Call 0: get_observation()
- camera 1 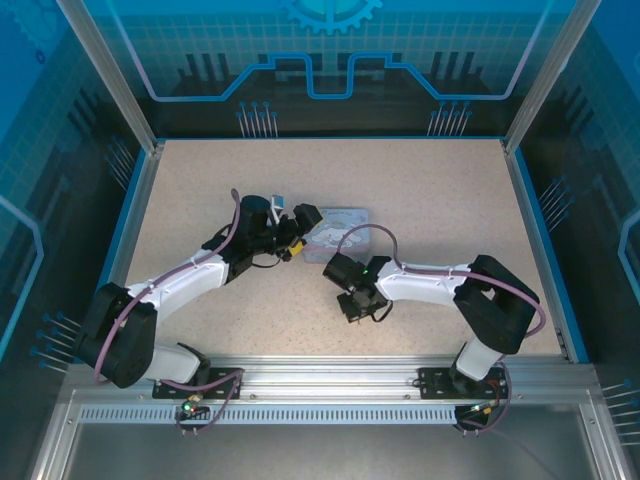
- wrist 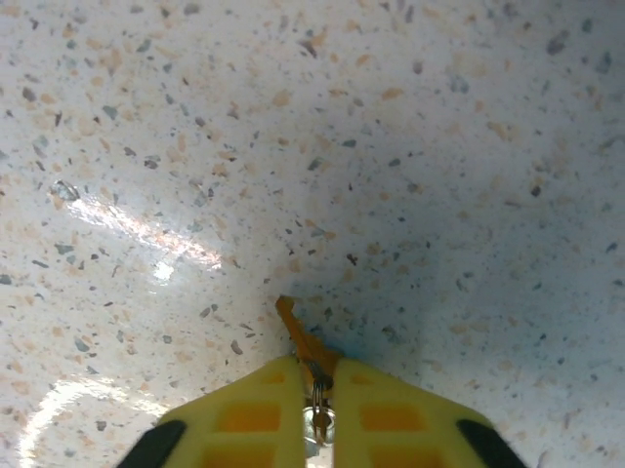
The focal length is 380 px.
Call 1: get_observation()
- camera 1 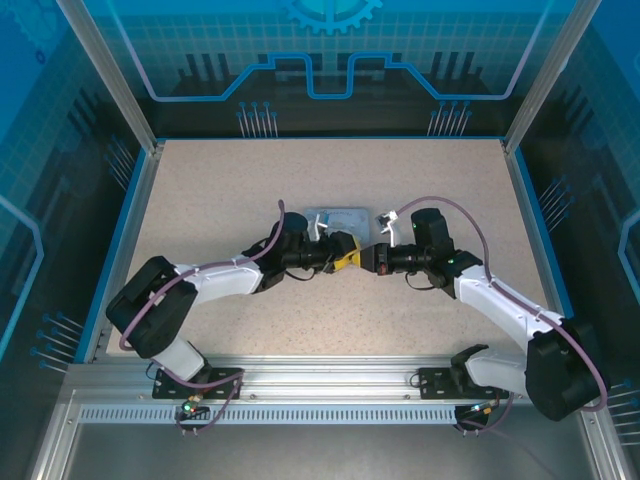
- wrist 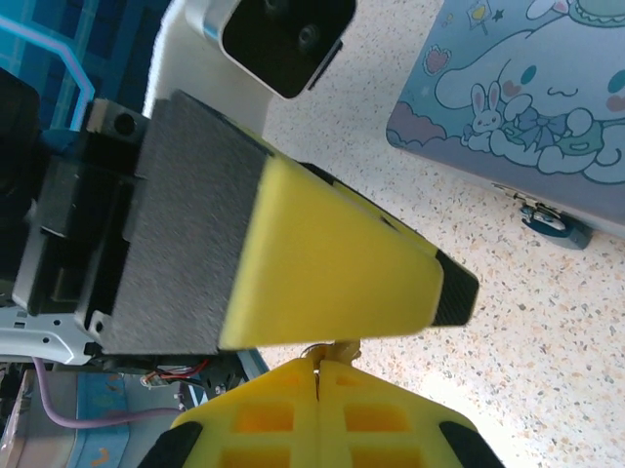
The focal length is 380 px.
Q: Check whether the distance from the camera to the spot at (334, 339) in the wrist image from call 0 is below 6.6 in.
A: yes
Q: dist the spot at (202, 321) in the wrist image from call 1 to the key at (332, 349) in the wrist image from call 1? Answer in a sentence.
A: The distance from the spot at (202, 321) in the wrist image from call 1 to the key at (332, 349) in the wrist image from call 1 is 1.4 in.
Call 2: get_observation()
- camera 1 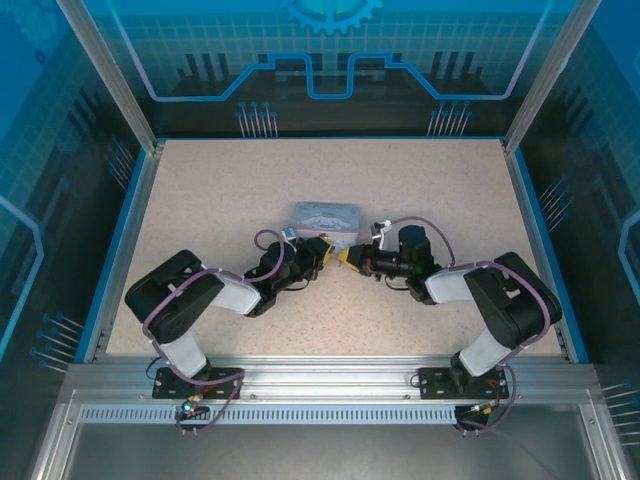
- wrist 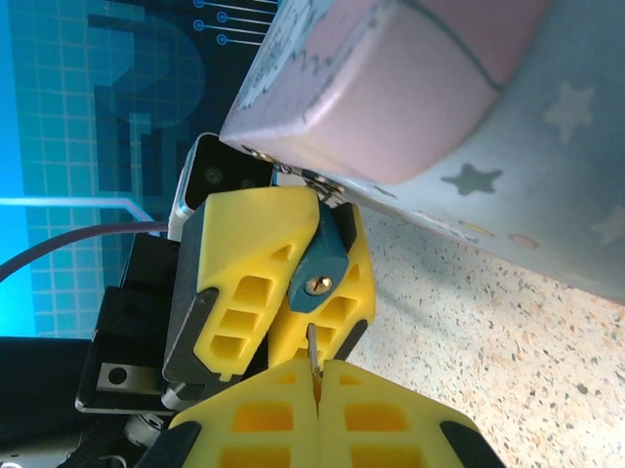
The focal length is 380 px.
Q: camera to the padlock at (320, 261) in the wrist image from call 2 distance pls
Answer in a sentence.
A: The padlock at (320, 261) in the wrist image from call 2 is at a depth of 4.1 in.
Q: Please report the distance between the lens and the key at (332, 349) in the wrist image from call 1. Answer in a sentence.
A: The camera sees the key at (332, 349) in the wrist image from call 1 at a depth of 3.6 in.
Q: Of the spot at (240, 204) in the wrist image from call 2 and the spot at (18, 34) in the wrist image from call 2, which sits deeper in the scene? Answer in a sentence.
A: Ranking the spot at (240, 204) in the wrist image from call 2 and the spot at (18, 34) in the wrist image from call 2 by depth, the farther comes out as the spot at (18, 34) in the wrist image from call 2.
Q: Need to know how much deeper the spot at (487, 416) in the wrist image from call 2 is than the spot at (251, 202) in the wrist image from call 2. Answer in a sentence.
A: The distance from the camera to the spot at (487, 416) in the wrist image from call 2 minus the distance to the spot at (251, 202) in the wrist image from call 2 comes out to 2.5 in.
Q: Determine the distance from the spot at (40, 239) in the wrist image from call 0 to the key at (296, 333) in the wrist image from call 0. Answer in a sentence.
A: From the spot at (40, 239) in the wrist image from call 0 to the key at (296, 333) in the wrist image from call 0 it is 2.5 in.
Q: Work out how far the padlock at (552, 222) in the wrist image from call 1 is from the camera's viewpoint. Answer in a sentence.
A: Relative to the camera, the padlock at (552, 222) in the wrist image from call 1 sits at a depth of 7.0 in.
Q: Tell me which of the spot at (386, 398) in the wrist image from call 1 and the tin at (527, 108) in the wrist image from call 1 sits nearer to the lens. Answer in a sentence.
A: In the comparison between the spot at (386, 398) in the wrist image from call 1 and the tin at (527, 108) in the wrist image from call 1, the closer to the camera is the spot at (386, 398) in the wrist image from call 1.
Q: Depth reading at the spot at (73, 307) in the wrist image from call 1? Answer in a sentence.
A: The spot at (73, 307) in the wrist image from call 1 is at a depth of 4.0 in.
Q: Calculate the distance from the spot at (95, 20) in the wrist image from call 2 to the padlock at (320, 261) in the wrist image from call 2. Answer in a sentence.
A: The Euclidean distance from the spot at (95, 20) in the wrist image from call 2 to the padlock at (320, 261) in the wrist image from call 2 measures 28.0 in.
